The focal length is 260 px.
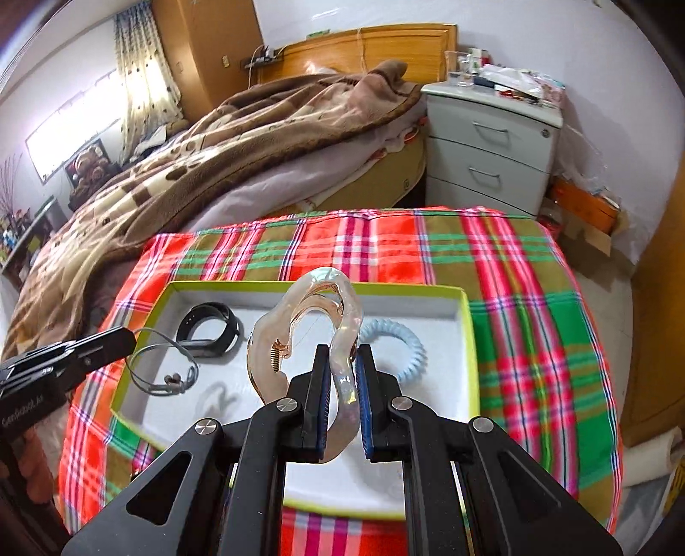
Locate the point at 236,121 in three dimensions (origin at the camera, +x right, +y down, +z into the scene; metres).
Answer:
(-0.421, -0.670, 0.849)

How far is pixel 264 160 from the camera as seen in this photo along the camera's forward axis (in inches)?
18.77

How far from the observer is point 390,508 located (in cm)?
11.8

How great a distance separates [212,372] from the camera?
0.197 metres

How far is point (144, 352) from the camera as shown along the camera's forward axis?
19.9cm

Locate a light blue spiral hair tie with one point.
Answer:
(405, 351)

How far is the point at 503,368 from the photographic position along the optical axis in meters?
0.163

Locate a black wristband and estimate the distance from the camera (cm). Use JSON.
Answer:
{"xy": [210, 329], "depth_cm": 22.6}

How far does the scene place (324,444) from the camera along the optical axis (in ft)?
0.226

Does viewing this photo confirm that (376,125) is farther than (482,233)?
Yes

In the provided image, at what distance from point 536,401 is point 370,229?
0.228 meters

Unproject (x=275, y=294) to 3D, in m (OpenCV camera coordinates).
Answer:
(-0.055, 0.006, 0.218)

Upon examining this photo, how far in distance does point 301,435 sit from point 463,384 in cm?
12.8

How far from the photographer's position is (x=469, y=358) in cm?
14.9

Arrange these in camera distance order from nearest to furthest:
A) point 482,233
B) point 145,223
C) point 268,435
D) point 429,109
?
1. point 268,435
2. point 482,233
3. point 145,223
4. point 429,109

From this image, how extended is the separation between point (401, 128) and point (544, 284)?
66.2 cm

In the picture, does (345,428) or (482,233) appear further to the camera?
(482,233)

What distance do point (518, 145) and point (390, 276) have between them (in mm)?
621

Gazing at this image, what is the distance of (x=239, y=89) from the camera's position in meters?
1.392

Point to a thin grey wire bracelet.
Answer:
(165,370)
